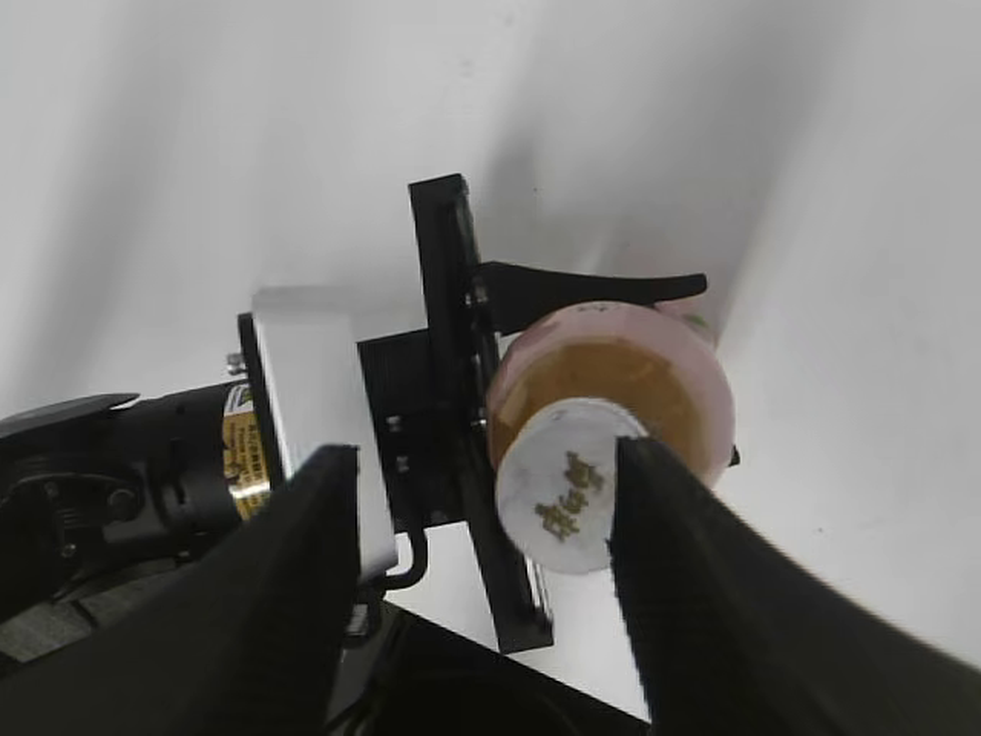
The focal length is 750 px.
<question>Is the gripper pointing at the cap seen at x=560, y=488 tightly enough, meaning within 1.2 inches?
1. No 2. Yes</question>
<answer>2. Yes</answer>
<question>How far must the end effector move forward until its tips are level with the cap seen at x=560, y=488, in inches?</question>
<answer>0.3 inches</answer>
